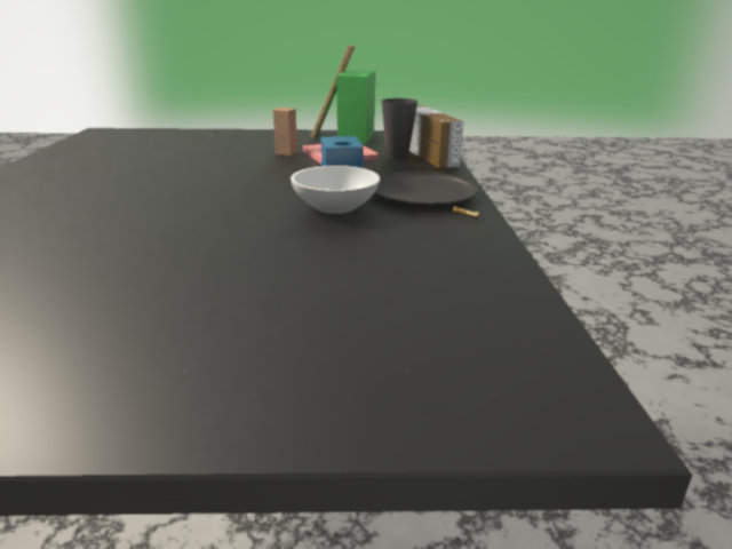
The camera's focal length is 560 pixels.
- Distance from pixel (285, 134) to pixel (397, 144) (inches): 7.4 inches
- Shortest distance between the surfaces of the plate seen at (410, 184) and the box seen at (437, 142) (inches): 2.6 inches
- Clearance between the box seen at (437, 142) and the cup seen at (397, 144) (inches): 0.4 inches
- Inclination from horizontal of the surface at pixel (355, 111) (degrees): 90°
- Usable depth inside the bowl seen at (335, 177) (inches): 1.4 inches
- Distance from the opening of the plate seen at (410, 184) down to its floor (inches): 0.3 inches
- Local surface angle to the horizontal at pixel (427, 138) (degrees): 90°
